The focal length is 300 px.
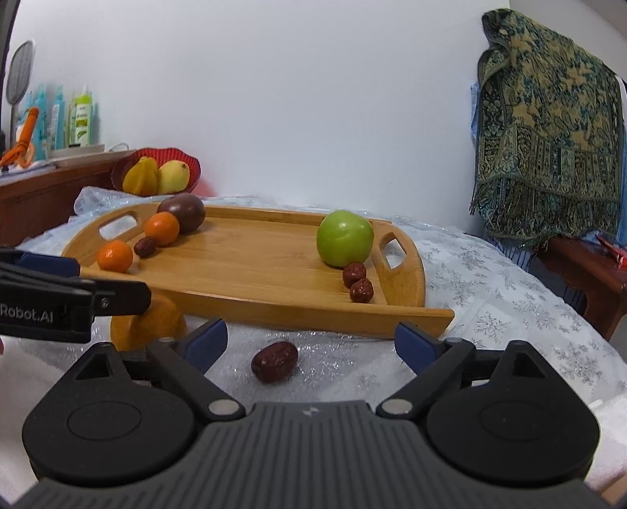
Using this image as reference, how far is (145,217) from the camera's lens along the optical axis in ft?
1.24

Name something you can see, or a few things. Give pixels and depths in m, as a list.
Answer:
- loose date [275,361]: 0.169 m

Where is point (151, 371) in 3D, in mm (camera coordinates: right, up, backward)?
(-48, -35, -74)

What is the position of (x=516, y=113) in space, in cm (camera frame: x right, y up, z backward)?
(49.4, 34.3, -53.6)

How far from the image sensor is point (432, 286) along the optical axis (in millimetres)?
298

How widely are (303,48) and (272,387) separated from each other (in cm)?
75.9

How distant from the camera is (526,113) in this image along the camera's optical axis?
516 mm

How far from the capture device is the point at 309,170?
2.425ft

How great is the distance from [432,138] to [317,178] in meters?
0.33

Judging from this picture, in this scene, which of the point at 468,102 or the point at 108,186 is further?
the point at 468,102

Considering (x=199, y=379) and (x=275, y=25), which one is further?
(x=275, y=25)

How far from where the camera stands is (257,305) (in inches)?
7.90

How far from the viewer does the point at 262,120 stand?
2.291ft

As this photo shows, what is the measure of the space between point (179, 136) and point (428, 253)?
0.70m

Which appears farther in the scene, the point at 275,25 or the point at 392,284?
the point at 275,25

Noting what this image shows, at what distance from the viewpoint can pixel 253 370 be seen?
16.9 centimetres

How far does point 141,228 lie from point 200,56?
58.2 centimetres

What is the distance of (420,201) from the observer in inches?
29.49
